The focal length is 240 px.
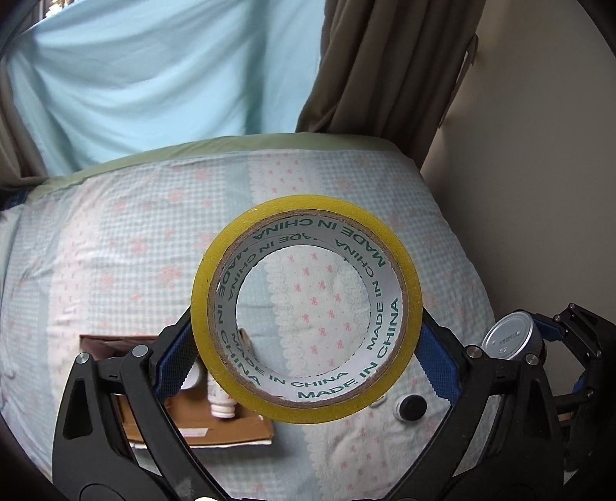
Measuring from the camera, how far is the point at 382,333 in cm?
9.4

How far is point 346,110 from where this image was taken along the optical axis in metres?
0.645

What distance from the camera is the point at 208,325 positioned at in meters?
0.082

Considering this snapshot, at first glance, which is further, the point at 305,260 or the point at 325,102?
the point at 325,102

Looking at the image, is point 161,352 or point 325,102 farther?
point 325,102

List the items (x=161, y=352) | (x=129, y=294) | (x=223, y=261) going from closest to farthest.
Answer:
(x=161, y=352) → (x=223, y=261) → (x=129, y=294)

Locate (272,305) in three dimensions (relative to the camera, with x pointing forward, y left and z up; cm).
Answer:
(41.6, 6.6, -12.3)

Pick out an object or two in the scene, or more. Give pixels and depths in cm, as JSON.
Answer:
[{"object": "yellow tape roll", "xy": [408, 278], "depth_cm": 9.3}]

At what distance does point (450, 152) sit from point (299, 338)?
30.03 inches

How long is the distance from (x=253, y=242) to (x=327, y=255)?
0.391 m

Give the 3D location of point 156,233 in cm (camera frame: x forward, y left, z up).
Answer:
(44.8, 33.4, 0.8)

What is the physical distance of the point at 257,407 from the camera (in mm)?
72

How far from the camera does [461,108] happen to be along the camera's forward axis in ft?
1.921

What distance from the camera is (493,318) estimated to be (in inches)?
17.71

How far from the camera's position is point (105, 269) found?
0.380 m

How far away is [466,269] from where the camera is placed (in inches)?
20.35

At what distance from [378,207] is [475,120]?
0.465m

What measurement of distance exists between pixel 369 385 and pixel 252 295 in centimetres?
36.7
